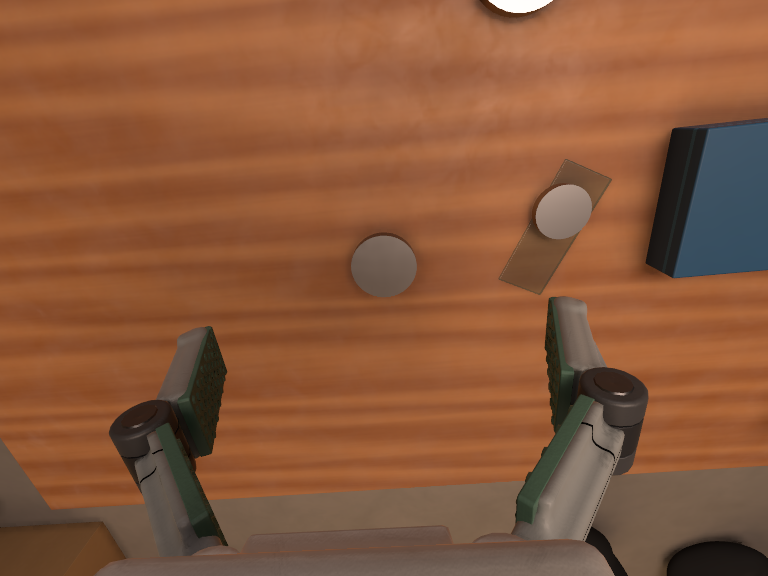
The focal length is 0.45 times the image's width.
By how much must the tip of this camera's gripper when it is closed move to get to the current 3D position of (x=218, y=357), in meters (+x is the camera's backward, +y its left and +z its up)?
(0.000, 0.069, -0.009)

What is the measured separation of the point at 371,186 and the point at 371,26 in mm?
137

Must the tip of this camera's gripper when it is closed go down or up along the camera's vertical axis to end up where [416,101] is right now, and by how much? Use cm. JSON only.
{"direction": "up", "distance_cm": 19.7}

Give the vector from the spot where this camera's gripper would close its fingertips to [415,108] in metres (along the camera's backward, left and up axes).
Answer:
(-0.191, -0.032, 0.191)

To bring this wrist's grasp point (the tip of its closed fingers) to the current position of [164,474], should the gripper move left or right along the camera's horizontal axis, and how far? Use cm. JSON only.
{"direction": "left", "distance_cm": 5.0}

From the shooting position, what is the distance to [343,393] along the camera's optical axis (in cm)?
48.9

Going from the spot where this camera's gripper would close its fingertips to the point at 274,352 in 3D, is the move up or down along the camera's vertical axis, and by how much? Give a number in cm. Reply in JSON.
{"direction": "down", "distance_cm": 6.1}

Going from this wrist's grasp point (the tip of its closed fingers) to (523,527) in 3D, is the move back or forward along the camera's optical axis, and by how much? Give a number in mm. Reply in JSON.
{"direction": "back", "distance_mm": 84}

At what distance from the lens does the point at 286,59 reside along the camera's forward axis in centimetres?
33.3

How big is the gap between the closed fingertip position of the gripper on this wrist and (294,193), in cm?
27.0

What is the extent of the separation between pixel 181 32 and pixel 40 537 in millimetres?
2514

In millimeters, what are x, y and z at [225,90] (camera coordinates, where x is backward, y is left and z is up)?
(-344, 149, 185)

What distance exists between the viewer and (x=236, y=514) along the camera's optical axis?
178.2cm

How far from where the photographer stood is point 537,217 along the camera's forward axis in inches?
14.80

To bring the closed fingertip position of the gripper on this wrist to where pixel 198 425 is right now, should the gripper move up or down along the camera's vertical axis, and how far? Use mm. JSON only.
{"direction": "down", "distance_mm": 23}

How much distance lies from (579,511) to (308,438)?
0.501m

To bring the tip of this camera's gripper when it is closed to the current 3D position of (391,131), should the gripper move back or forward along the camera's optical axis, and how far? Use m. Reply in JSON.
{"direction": "forward", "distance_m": 0.200}

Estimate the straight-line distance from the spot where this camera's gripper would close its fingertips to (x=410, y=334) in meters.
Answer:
0.298

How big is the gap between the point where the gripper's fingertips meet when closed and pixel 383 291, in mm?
256

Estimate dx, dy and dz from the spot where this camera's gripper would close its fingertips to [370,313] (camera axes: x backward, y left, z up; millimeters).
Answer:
(-282, 14, -10)
